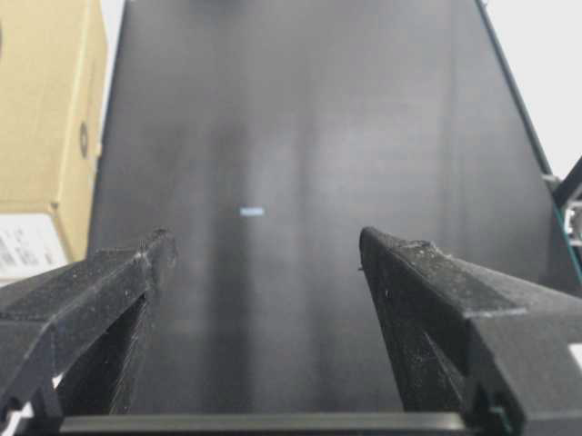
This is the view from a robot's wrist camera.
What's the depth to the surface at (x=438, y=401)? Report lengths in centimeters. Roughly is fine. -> Maybe 12 centimeters.
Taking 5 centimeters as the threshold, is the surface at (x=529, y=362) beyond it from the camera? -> yes
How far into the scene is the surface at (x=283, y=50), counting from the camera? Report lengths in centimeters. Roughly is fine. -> The camera is 65 centimeters from the surface at (x=283, y=50).
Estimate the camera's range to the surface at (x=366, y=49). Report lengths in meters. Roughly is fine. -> Around 0.66 meters.
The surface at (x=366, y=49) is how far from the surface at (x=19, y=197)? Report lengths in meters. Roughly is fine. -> Looks like 0.46 meters.
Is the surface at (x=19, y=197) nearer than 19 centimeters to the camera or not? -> no
